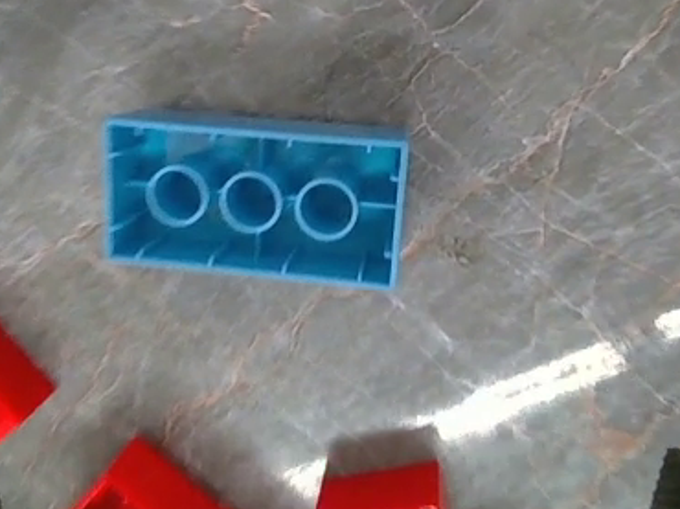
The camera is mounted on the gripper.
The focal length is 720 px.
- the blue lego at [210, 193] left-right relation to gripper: left
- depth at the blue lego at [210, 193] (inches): 6.1
